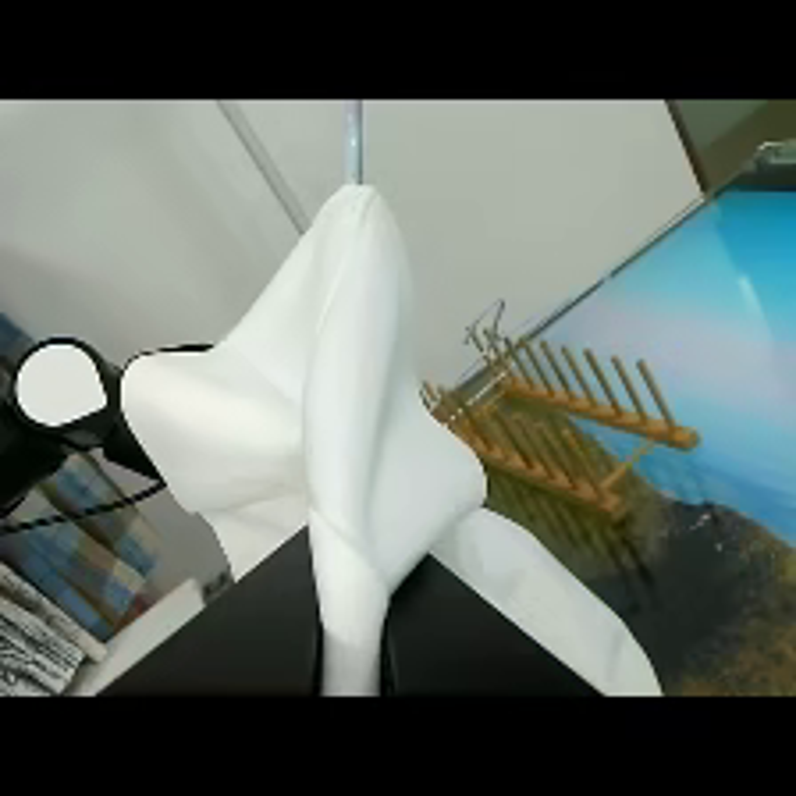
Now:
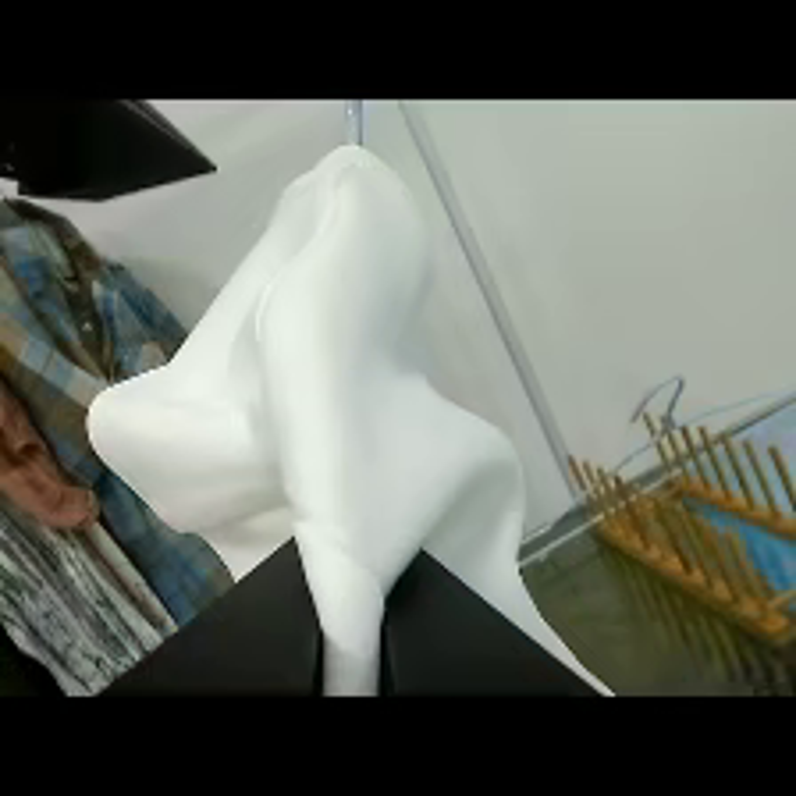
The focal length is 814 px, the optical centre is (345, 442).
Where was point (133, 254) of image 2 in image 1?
out of view
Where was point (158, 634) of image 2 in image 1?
[37, 621]
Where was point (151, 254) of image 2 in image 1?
out of view
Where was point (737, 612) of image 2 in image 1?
[578, 499]
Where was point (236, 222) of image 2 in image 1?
[36, 183]
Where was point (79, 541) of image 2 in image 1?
out of view
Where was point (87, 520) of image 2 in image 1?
out of view
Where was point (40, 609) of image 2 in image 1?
out of view
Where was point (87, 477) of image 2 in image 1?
out of view
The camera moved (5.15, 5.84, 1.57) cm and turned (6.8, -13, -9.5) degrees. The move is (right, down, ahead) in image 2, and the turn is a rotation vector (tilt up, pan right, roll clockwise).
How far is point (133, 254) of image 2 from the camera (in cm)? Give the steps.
In image 1: out of view, so can't triangulate
Depth by eye ≈ 108.6 cm
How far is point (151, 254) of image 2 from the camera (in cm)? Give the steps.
In image 1: out of view, so can't triangulate
Depth by eye ≈ 108.8 cm
